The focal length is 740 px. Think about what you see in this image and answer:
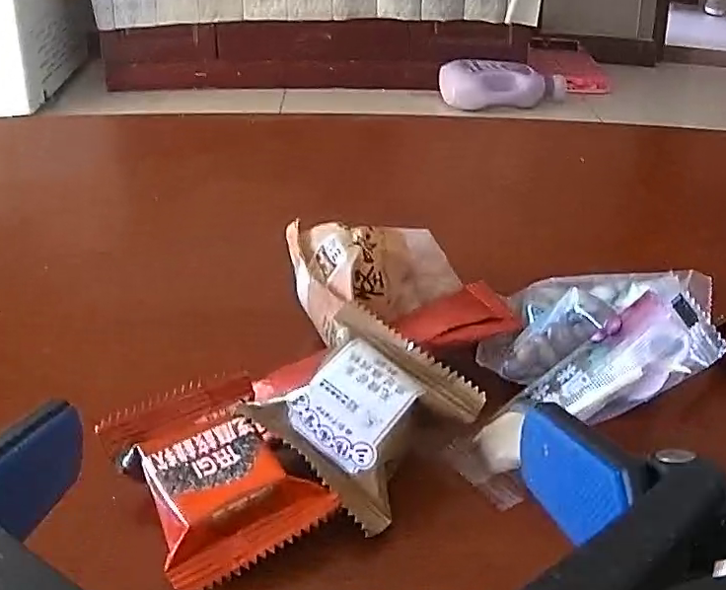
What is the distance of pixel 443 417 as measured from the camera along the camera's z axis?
0.248 meters

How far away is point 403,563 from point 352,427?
4.4 centimetres

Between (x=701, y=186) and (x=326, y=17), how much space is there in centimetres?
151.9

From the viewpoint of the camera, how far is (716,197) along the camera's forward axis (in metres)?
0.420

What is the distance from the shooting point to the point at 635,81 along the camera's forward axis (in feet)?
6.825

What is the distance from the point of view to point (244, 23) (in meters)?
1.794

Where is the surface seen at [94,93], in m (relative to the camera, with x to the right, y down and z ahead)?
(-0.732, -0.547, 1.872)

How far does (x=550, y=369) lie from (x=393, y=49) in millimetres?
1728

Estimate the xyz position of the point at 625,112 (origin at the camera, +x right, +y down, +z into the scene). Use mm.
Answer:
(701, -468, 1827)

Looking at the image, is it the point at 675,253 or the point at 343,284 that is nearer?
the point at 343,284

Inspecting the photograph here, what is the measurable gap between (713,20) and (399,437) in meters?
3.480

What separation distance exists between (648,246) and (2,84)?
1707 mm

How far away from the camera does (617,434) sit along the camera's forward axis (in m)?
0.255

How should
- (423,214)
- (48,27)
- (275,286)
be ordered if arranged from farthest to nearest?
(48,27)
(423,214)
(275,286)

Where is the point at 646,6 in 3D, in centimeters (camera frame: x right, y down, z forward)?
(92.9, -90.5, 212.3)

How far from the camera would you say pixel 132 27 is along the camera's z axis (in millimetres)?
1779

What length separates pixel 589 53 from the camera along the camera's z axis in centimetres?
211.0

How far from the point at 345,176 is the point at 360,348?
0.211 meters

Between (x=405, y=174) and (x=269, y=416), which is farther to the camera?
(x=405, y=174)

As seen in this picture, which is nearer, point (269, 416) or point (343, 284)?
point (269, 416)

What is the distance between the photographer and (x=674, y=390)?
0.900ft

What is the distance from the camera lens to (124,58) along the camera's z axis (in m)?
1.838

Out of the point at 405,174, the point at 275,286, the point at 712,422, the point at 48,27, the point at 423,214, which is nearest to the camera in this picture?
the point at 712,422
